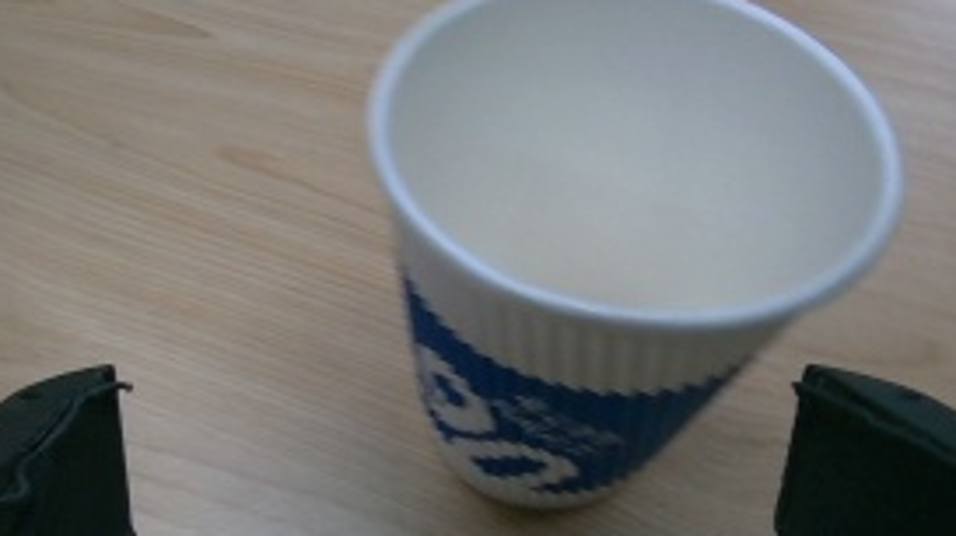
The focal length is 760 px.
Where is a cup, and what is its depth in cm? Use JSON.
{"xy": [635, 152], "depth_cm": 14.8}
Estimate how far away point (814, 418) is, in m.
0.09
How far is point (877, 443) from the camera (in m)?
0.08
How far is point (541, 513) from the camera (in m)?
0.18
